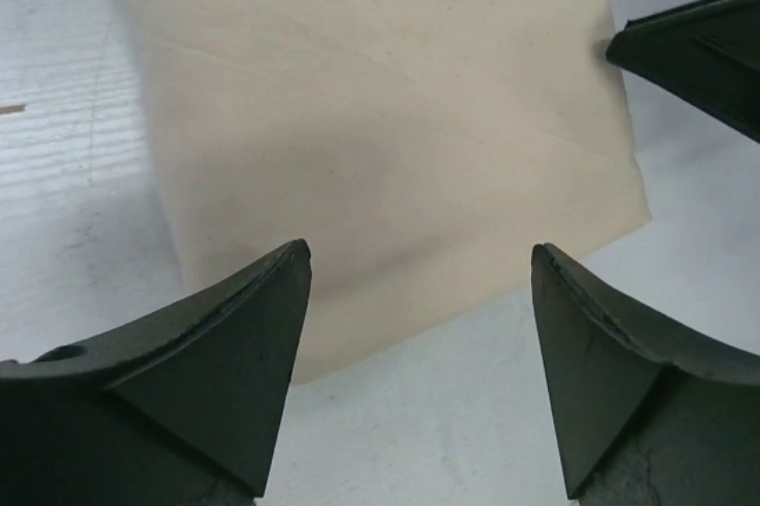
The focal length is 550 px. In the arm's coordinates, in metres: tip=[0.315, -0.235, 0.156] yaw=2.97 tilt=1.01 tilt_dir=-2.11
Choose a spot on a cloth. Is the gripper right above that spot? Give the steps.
Cloth: pixel (365, 28)
Spot straight below the gripper: (295, 230)
Error right in the picture ≈ 0.032 m
Error up in the picture ≈ 0.104 m
Picture right, in the arm's axes = (cos(yaw), sin(yaw)) = (cos(2.97), sin(2.97)) = (-0.985, 0.171)
Picture up, in the arm's axes = (-sin(yaw), cos(yaw)) = (-0.171, -0.985)
Move = error right * picture right + error up * picture up = 0.032 * (-0.985, 0.171) + 0.104 * (-0.171, -0.985) = (-0.049, -0.097) m
New position = tip + move = (0.315, -0.235) + (-0.049, -0.097) = (0.266, -0.332) m
Length of the move = sqrt((-0.049)^2 + (-0.097)^2) = 0.109 m
Lined up (within 0.02 m)? 0.109 >= 0.02, so no
